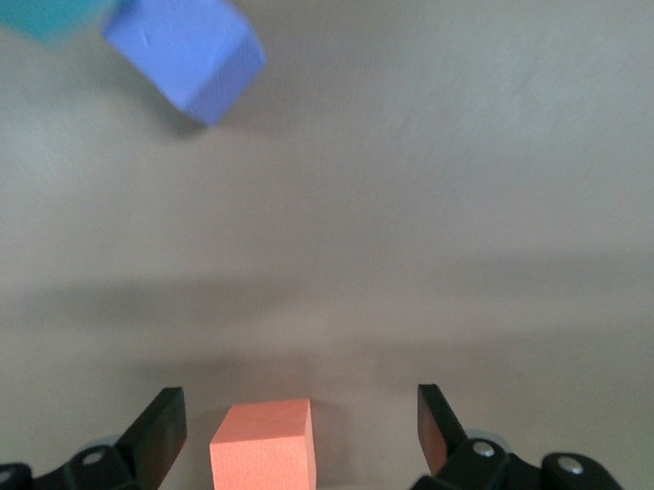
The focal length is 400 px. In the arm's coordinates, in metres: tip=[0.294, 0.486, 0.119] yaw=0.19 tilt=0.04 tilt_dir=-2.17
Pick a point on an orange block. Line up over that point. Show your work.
Orange block: at (262, 444)
Spot straight below the gripper: (317, 304)
Offset right in the image ~ -0.028 m
Offset up in the image ~ -0.056 m
Image right, in the arm's axes = (cos(yaw), sin(yaw)) = (cos(0.19), sin(0.19)) = (0.982, 0.189)
Image up, in the arm's axes = (-sin(yaw), cos(yaw)) = (-0.189, 0.982)
Move = offset right * image right + offset up * image up = -0.028 * (0.982, 0.189) + (-0.056) * (-0.189, 0.982) = (-0.017, -0.060) m
New position = tip + move = (0.294, 0.486) + (-0.017, -0.060) = (0.277, 0.426) m
Length of the move = sqrt((-0.017)**2 + (-0.060)**2) = 0.062 m
Already lined up (within 0.02 m)? 0.062 >= 0.02, so no
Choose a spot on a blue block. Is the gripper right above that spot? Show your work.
Blue block: at (196, 48)
Spot straight below the gripper: (317, 304)
Offset right in the image ~ -0.053 m
Offset up in the image ~ 0.153 m
Image right, in the arm's axes = (cos(yaw), sin(yaw)) = (cos(0.19), sin(0.19)) = (0.982, 0.189)
Image up, in the arm's axes = (-sin(yaw), cos(yaw)) = (-0.189, 0.982)
Move = offset right * image right + offset up * image up = -0.053 * (0.982, 0.189) + 0.153 * (-0.189, 0.982) = (-0.081, 0.140) m
New position = tip + move = (0.294, 0.486) + (-0.081, 0.140) = (0.213, 0.626) m
Length of the move = sqrt((-0.081)**2 + 0.140**2) = 0.162 m
Lined up (within 0.02 m)? 0.162 >= 0.02, so no
